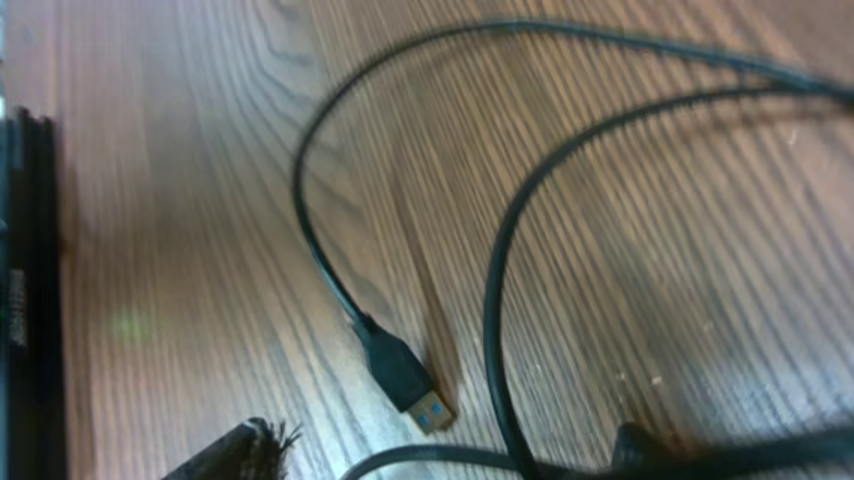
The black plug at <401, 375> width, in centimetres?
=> 1.7 centimetres
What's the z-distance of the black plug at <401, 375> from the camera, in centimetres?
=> 17.9 centimetres
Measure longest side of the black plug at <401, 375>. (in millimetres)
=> 53 millimetres
